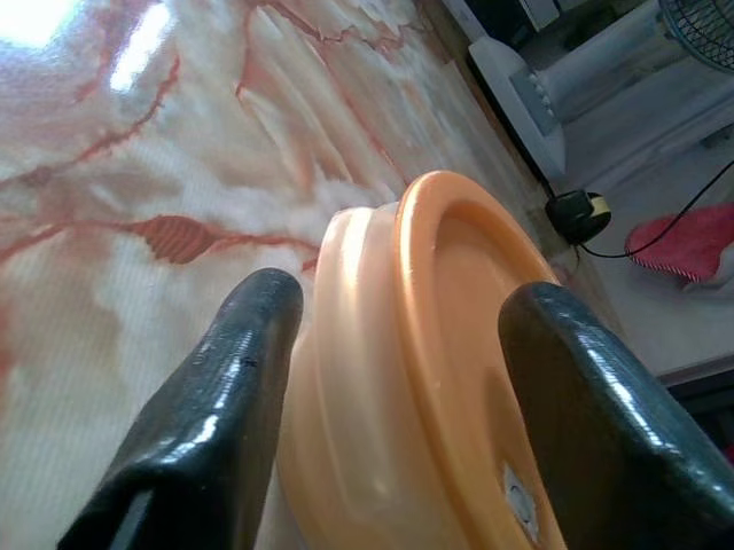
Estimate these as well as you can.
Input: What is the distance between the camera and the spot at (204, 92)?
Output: 17.3 cm, roughly.
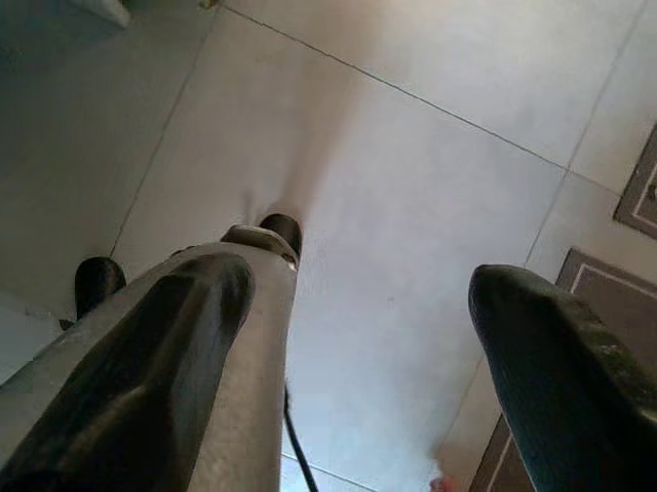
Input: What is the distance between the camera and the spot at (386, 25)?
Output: 60.2 cm, roughly.
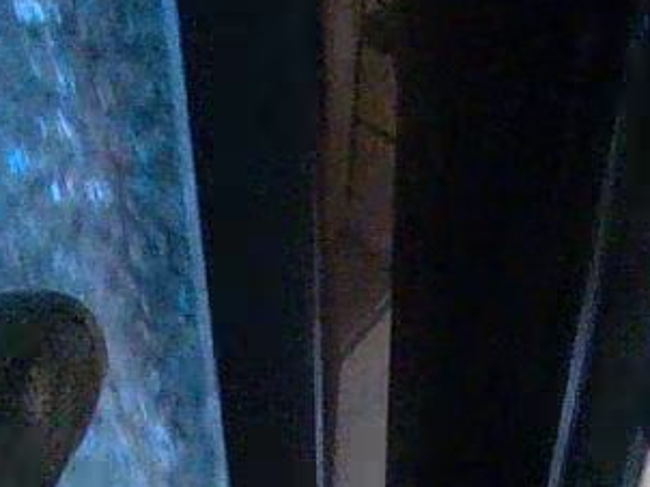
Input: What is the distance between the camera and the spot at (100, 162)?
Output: 11.6 cm, roughly.
